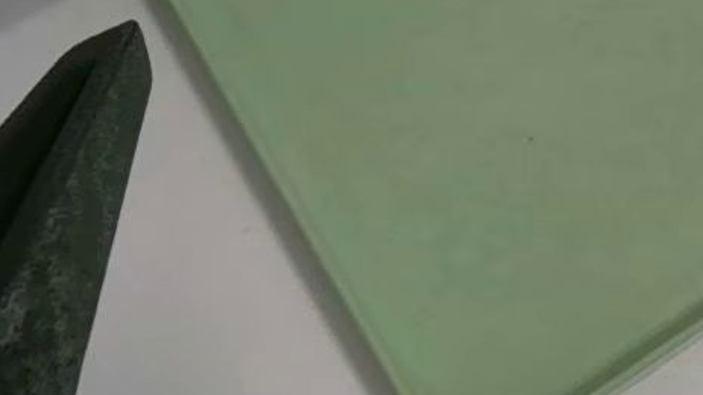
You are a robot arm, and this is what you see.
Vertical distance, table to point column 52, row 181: 9.4 inches
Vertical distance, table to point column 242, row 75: 0.0 inches
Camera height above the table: 12.9 inches
